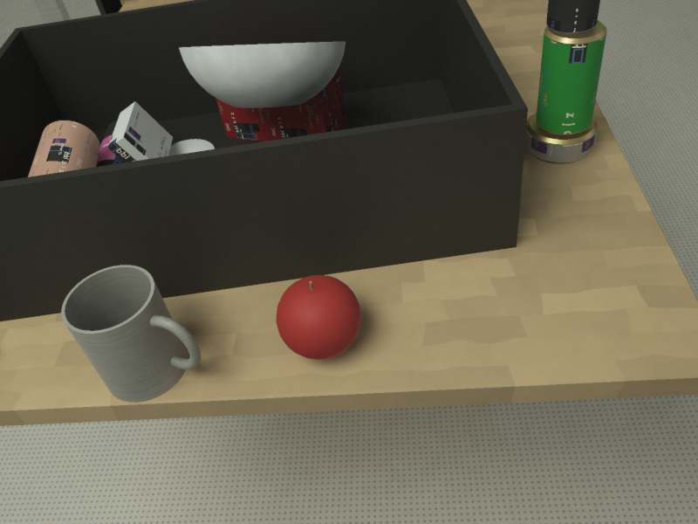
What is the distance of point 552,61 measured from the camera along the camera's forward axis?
0.702 m

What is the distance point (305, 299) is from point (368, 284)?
12.2 cm

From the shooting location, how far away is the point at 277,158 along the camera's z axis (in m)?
0.579

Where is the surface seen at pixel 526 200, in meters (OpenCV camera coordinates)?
(0.208, -0.072, 0.734)

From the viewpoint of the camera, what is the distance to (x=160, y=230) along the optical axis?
0.625 m

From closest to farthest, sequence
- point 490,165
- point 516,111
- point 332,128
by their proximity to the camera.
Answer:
point 516,111 < point 490,165 < point 332,128

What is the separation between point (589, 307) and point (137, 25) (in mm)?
698

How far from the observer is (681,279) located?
2.029ft

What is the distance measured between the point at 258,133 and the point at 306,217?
0.302 meters

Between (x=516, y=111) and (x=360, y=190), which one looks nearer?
(x=516, y=111)

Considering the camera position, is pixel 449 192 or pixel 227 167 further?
pixel 449 192

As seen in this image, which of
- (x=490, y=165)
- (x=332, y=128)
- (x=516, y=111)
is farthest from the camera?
(x=332, y=128)

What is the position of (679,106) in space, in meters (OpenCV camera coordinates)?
(1.137, -0.536, 2.156)

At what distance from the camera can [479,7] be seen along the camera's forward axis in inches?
44.80

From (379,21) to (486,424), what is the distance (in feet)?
2.902

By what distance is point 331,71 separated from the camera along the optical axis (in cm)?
71.6

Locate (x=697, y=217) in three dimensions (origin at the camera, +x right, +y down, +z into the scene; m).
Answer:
(0.976, -0.126, 1.755)

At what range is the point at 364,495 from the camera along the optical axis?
1288 mm

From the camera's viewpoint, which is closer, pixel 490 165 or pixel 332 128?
pixel 490 165

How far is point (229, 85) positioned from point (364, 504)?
0.922m

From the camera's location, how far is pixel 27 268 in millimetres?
646

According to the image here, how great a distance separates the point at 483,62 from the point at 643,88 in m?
1.894

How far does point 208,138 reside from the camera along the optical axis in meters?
0.918
